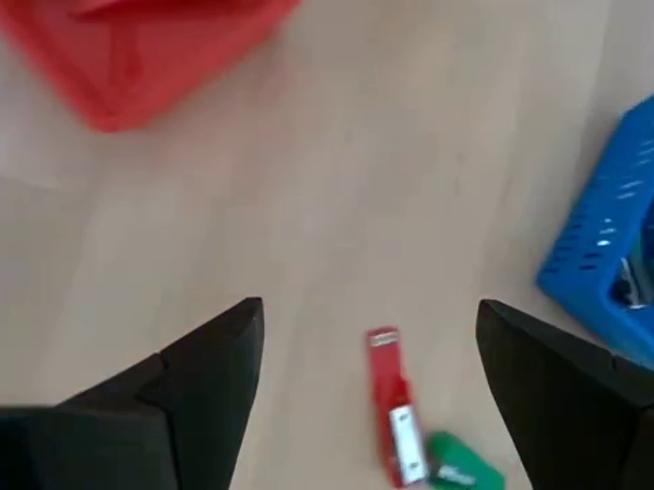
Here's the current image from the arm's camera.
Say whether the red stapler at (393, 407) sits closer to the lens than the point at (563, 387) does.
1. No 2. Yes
1

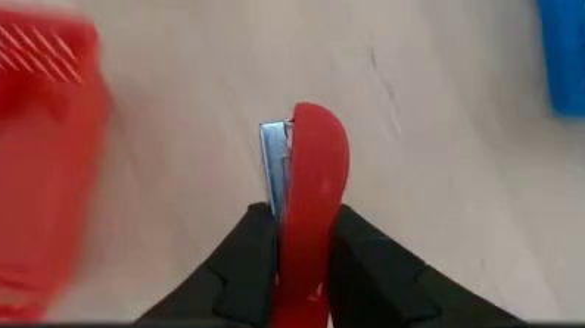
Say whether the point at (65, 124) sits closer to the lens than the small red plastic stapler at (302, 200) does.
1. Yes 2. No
2

